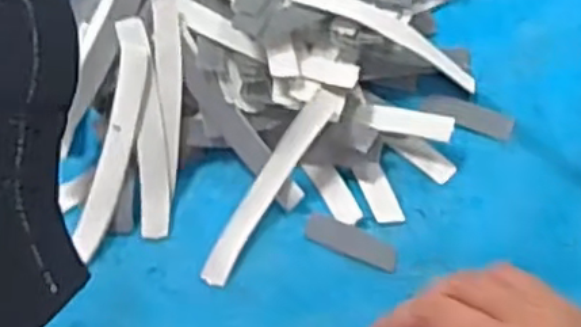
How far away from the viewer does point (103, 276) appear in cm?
40.1

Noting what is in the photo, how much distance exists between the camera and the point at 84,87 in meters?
0.423

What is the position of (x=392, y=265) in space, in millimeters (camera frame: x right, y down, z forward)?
(48, 48, 389)

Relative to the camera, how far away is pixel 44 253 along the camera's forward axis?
0.875 feet

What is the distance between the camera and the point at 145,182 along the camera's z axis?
16.31 inches

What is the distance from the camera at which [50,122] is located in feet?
0.884

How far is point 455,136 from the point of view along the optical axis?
16.41 inches

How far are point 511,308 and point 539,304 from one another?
0.014 meters

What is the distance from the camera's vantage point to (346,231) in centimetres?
39.9

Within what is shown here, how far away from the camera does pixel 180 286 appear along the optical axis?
15.69 inches

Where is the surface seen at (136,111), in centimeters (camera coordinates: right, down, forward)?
(-7.4, -2.4, 41.7)

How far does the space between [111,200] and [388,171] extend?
135 millimetres

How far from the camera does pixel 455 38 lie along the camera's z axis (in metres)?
0.447

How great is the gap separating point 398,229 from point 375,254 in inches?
0.67

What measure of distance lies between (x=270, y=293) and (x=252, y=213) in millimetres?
39

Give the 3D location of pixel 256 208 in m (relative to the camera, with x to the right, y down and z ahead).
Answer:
(-0.016, 0.022, 0.398)
